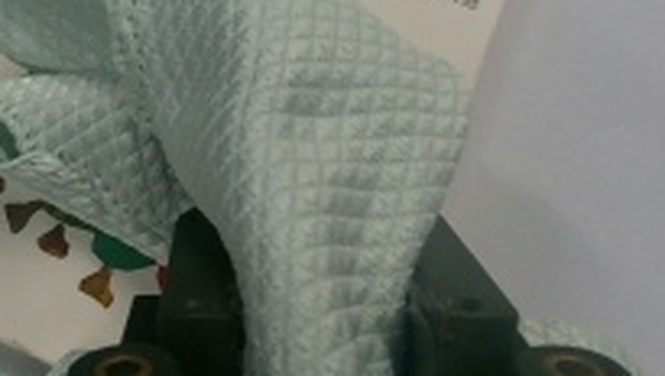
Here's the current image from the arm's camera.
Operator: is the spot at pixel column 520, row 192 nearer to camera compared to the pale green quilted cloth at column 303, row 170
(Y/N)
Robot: N
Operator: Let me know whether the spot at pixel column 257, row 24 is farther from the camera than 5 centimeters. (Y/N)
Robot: Y
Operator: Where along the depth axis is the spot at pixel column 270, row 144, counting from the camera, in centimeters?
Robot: 8 centimeters
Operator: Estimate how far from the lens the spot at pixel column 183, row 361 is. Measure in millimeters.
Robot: 71 millimeters
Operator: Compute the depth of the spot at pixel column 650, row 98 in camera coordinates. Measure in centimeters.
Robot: 16 centimeters
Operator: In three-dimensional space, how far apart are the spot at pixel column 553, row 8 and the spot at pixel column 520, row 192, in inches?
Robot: 2 inches
